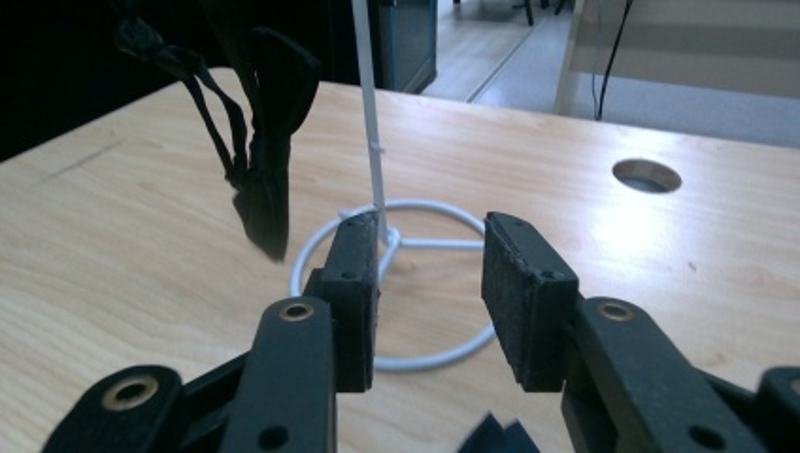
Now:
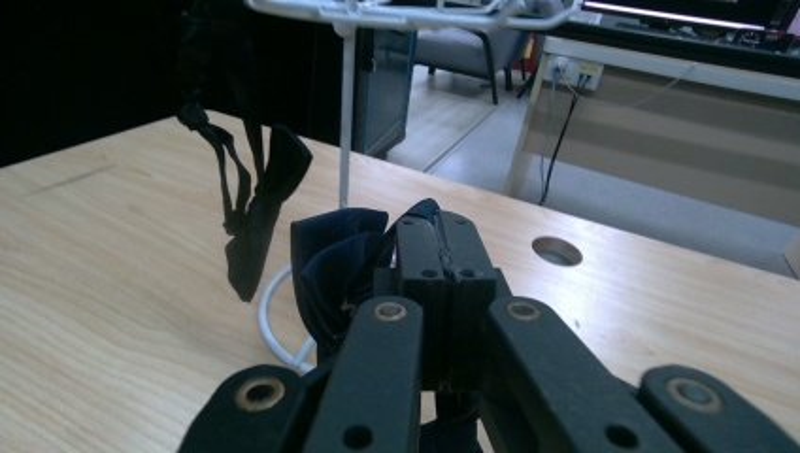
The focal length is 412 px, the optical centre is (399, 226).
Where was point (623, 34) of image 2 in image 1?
out of view
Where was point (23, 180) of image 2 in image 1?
[32, 169]
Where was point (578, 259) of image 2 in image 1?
[675, 183]
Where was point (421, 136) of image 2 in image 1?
[454, 73]
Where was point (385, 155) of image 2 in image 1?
[419, 94]
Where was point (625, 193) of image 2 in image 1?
[690, 104]
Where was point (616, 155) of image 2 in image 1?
[682, 59]
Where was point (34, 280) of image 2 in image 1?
[44, 278]
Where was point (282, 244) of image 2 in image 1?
[311, 206]
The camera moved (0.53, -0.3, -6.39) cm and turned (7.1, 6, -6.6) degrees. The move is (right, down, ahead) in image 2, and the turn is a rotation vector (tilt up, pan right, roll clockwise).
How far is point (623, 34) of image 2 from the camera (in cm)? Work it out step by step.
In image 1: out of view, so can't triangulate
Depth ≈ 91.0 cm
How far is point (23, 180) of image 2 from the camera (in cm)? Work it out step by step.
In image 1: (32, 169)
Lens distortion: small
With the camera's turn undone = (32, 169) rotated by (-7.1, -6, 6.6) degrees = (-39, 169)
Shift in x = -39 - 23 = -62 px
Pixels from centre = -39 - 399 = -438 px
Depth = (focal length * move right - pixels from centre * move ahead) / shift = (412 * 0.53 - (-438) * (-6.39)) / (-62) = (218.36 - 2798.82) / (-62) = -2580.46 / (-62) = 41.6 cm
